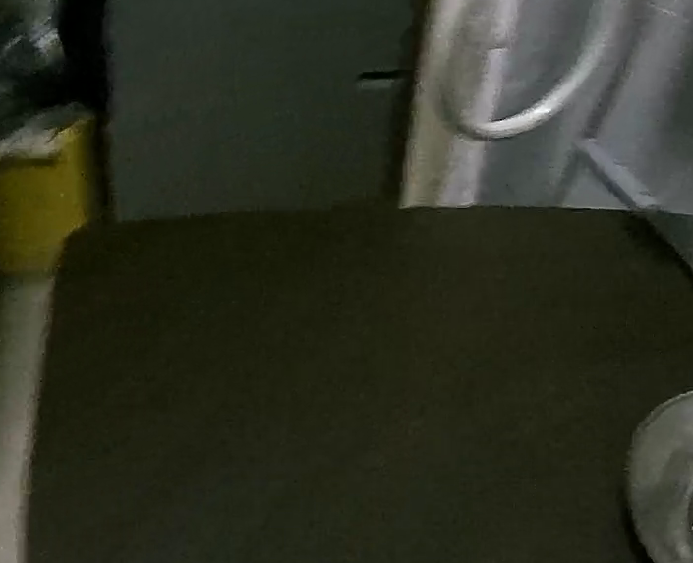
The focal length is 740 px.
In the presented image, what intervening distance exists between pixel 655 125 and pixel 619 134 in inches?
2.20

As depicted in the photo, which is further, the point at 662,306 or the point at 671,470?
the point at 662,306

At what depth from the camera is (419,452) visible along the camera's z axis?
1.043 feet

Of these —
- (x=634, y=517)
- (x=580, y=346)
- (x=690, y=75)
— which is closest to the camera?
(x=634, y=517)

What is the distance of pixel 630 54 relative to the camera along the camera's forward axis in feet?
2.143

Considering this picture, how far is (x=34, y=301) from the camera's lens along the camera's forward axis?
1633 millimetres

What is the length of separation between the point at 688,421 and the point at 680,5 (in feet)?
1.406

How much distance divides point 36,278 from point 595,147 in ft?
4.748

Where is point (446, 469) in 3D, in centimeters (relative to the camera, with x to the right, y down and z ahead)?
(4.3, 8.2, 31.1)

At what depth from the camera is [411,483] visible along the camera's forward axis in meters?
0.303

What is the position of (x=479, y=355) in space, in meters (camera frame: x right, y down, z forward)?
(0.069, 0.038, 0.378)

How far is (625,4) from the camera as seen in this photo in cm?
64.4

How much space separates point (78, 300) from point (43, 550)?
0.547 feet

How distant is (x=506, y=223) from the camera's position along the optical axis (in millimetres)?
501

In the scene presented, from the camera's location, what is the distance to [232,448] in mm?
314

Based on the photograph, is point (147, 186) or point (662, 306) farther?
point (147, 186)

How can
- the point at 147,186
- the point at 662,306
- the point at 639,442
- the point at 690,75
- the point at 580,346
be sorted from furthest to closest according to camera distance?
the point at 147,186, the point at 690,75, the point at 662,306, the point at 580,346, the point at 639,442

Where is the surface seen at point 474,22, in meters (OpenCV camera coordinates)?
(0.117, -0.267, 0.707)

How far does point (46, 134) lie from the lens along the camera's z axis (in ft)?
4.796

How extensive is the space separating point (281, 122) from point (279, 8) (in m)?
0.185

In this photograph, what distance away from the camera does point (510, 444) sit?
0.326 m

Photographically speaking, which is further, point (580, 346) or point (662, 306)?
point (662, 306)

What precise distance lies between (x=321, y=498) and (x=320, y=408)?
2.14 inches
